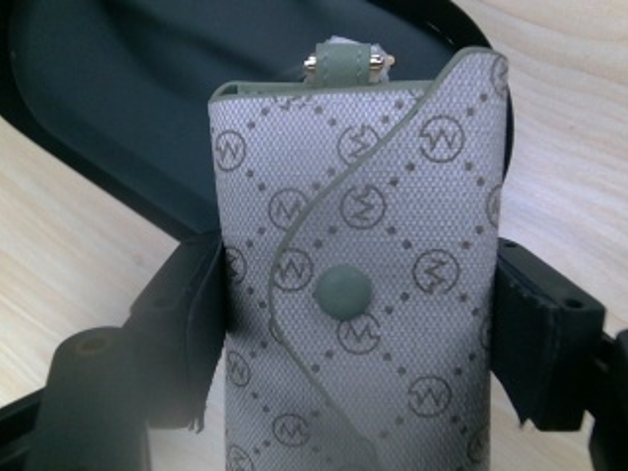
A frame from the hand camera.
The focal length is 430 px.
* **the grey patterned key case at <360, 295> distance from viewpoint:** 8 cm
* **the point at <542, 334> distance from lens:** 7 cm
* **the point at <454, 171> z distance from camera:** 7 cm
* **sensor-to-point at <318, 269> distance:** 8 cm
* **d(the point at <24, 338>, the grey patterned key case at <360, 295>):** 25 cm
* **lens-to-point at <24, 338> distance:** 25 cm
